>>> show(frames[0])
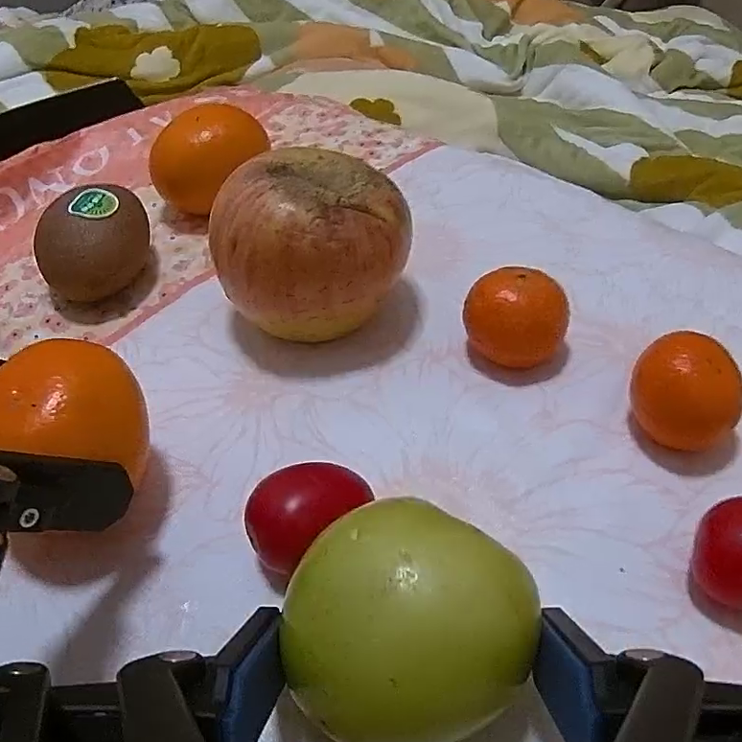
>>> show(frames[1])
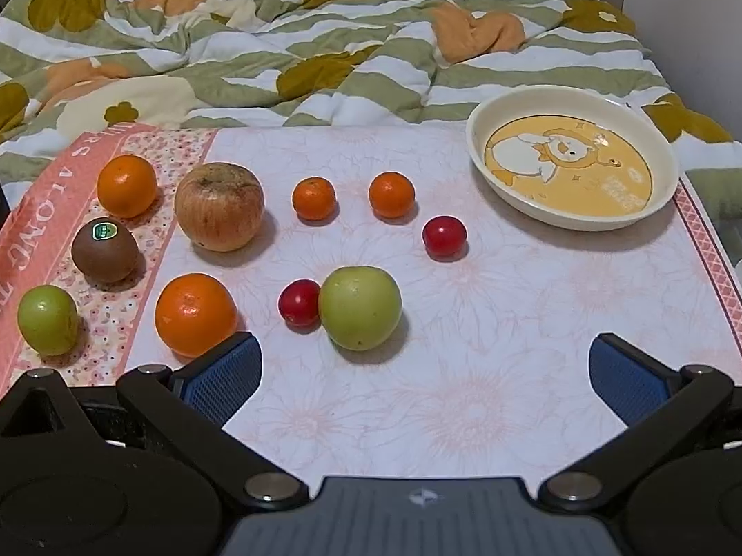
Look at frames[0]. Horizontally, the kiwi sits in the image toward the left.
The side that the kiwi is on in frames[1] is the left.
